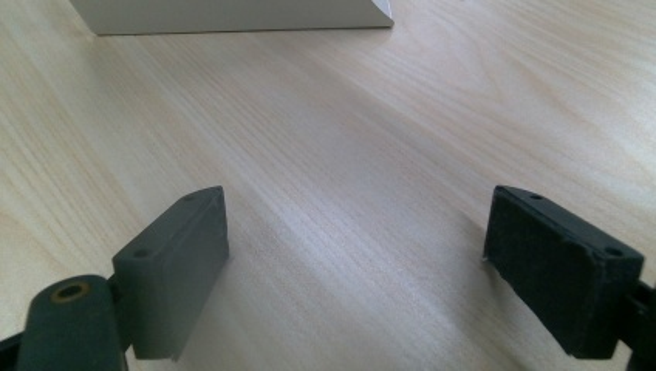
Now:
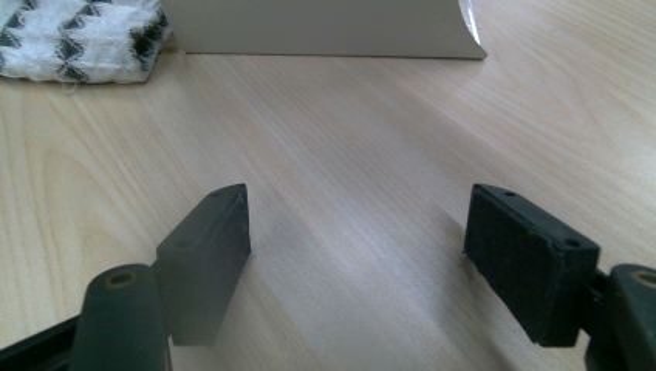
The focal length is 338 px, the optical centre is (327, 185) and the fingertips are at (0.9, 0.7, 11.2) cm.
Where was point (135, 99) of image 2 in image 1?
[41, 81]
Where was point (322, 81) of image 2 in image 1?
[233, 55]
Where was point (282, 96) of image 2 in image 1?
[192, 72]
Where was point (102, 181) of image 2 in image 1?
[2, 164]
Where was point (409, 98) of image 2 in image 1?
[317, 67]
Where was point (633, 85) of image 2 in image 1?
[528, 46]
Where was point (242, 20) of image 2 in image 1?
out of view
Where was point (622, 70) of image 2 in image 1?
[519, 32]
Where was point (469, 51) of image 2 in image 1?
[379, 21]
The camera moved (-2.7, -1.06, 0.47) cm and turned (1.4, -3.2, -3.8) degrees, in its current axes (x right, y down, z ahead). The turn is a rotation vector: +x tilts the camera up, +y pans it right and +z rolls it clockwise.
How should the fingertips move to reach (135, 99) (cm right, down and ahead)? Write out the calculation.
In image 1: (41, 81)
Lens distortion: small
Without the rotation = (41, 81) rotated by (-1.4, 3.2, 3.8) degrees = (81, 77)
Parallax in x = 81 - 135 = -54 px
Pixels from centre = 81 - 327 = -246 px
Depth = (focal length * move right - pixels from centre * move ahead) / parallax = (338 * (-2.7) - (-246) * 0.47) / (-54) = (-912.6 - (-115.62)) / (-54) = -796.98 / (-54) = 14.8 cm
Right of the camera = (x - centre x) * depth / focal length = (135 - 327) * 14.8 / 338 = -8.4 cm
Down from the camera = (y - centre y) * depth / focal length = (99 - 185) * 14.8 / 338 = -3.8 cm
Offset = (right, down, depth) - fingertips = (-8.4, -3.8, 14.8) - (0.9, 0.7, 11.2) = (-9.3, -4.5, 3.6) cm
Would closing now pinch that exact spot? no
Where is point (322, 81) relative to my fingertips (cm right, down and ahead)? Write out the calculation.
In image 1: (233, 55)
Lens distortion: small
Without the rotation = (233, 55) rotated by (-1.4, 3.2, 3.8) degrees = (262, 61)
Parallax in x = 262 - 322 = -60 px
Pixels from centre = 262 - 327 = -65 px
Depth = (focal length * move right - pixels from centre * move ahead) / parallax = (338 * (-2.7) - (-65) * 0.47) / (-60) = (-912.6 - (-30.55)) / (-60) = -882.05 / (-60) = 14.7 cm
Right of the camera = (x - centre x) * depth / focal length = (322 - 327) * 14.7 / 338 = -0.2 cm
Down from the camera = (y - centre y) * depth / focal length = (81 - 185) * 14.7 / 338 = -4.5 cm
Offset = (right, down, depth) - fingertips = (-0.2, -4.5, 14.7) - (0.9, 0.7, 11.2) = (-1.1, -5.2, 3.5) cm
Would closing now pinch that exact spot? no
